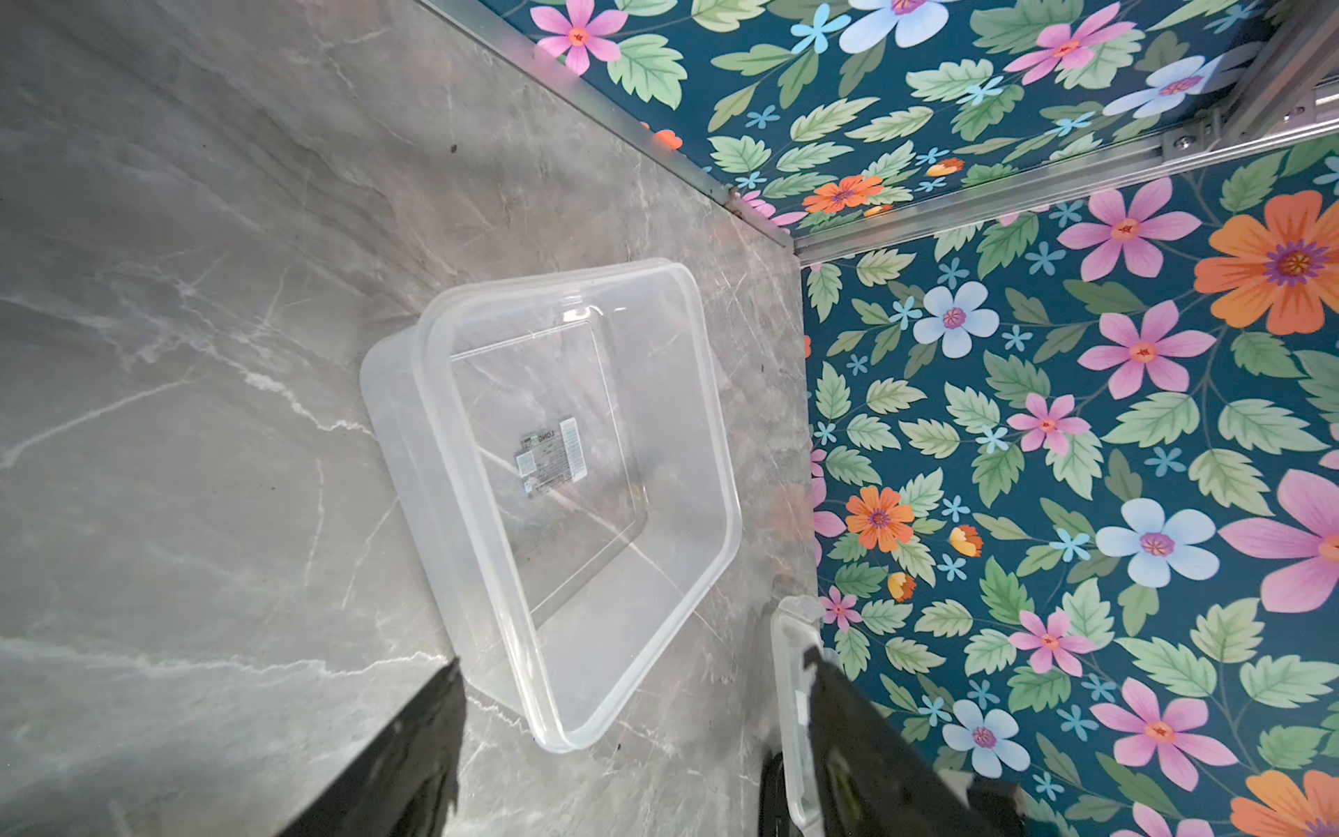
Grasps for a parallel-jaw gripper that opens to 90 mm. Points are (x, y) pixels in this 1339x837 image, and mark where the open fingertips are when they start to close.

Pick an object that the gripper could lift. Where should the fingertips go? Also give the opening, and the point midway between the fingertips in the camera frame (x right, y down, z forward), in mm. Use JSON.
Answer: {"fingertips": [[556, 260], [570, 317]], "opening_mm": 26, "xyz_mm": [-41, -61, 228]}

